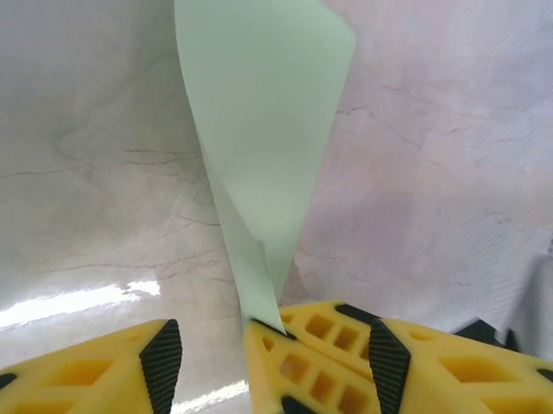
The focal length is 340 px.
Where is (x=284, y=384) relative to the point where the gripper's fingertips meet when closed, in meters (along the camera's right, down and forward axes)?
(0.004, 0.028, 0.029)

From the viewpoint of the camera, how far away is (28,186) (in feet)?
0.34

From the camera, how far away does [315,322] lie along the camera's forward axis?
0.479ft

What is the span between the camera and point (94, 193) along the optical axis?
11.4 cm

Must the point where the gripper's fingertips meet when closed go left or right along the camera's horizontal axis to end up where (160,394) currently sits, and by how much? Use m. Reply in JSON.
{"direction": "left", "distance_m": 0.027}

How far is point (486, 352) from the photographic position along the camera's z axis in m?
0.07

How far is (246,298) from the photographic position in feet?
0.50

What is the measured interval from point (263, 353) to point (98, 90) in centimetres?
11.0

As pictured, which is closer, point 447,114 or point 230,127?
point 230,127

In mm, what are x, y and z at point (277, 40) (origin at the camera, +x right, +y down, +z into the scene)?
(3, -69, 140)

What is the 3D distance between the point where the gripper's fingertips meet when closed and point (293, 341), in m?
0.05

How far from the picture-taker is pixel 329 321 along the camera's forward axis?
14.3cm

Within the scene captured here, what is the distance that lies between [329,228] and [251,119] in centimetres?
7.7

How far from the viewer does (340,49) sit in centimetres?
16.0

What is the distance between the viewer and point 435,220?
0.25 m

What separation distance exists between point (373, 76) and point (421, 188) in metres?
0.09

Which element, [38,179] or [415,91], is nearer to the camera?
[38,179]

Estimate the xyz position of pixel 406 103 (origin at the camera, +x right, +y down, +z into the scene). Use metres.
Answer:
(0.079, -0.061, 0.198)

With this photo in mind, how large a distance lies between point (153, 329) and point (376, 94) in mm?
159

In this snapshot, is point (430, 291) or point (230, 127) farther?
point (430, 291)

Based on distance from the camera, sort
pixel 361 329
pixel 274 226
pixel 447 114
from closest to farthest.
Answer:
pixel 361 329 < pixel 274 226 < pixel 447 114

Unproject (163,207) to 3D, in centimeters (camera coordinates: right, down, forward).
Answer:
(-4.1, 0.0, 12.9)

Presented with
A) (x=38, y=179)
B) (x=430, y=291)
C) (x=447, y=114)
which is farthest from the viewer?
(x=430, y=291)

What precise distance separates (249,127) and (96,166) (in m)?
0.06

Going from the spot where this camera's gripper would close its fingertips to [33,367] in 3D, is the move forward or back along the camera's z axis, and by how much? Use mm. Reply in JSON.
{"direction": "back", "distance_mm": 29}

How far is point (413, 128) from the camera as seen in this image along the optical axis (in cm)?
20.7
